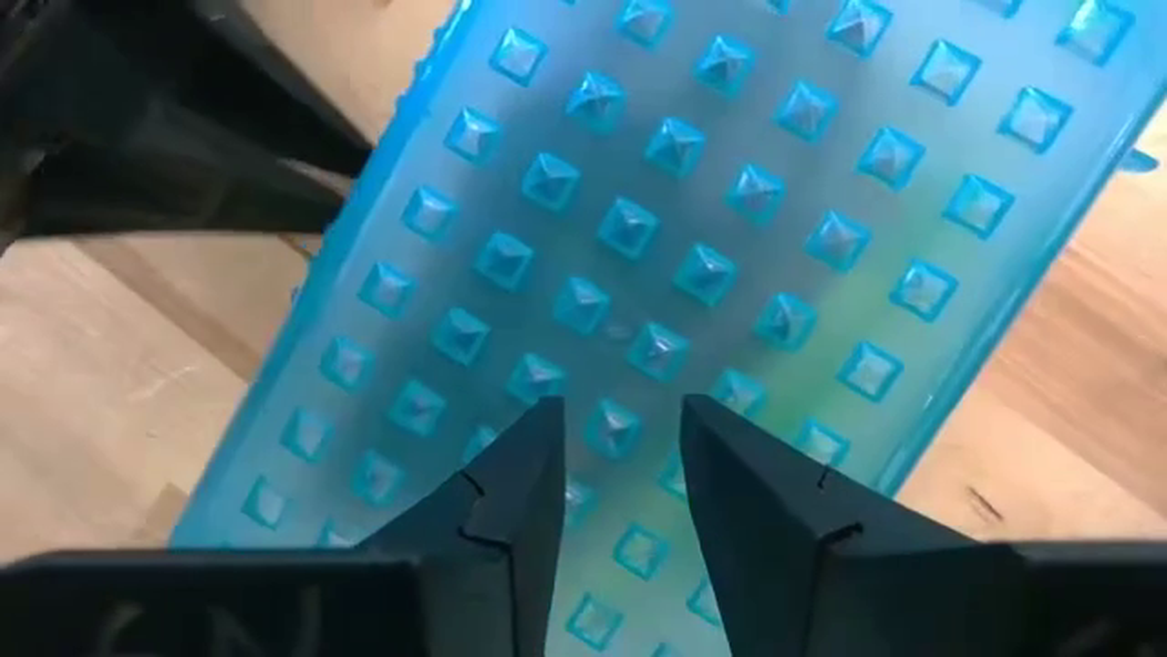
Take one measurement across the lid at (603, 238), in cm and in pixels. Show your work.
True size ≈ 11.9 cm
Edge pixels: (388, 128), (947, 414)
Size in pixels = sqrt((947 - 388)^2 + (414 - 128)^2) = 628 px
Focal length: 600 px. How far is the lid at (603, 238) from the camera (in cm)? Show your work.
Depth = focal length * true size / size in pixels = 600 * 11.9 / 628 = 11.4 cm
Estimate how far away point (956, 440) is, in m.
0.16
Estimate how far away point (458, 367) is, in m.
0.12
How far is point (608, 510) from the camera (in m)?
0.12
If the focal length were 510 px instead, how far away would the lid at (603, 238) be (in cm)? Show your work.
Depth = focal length * true size / size in pixels = 510 * 11.9 / 628 = 9.7 cm
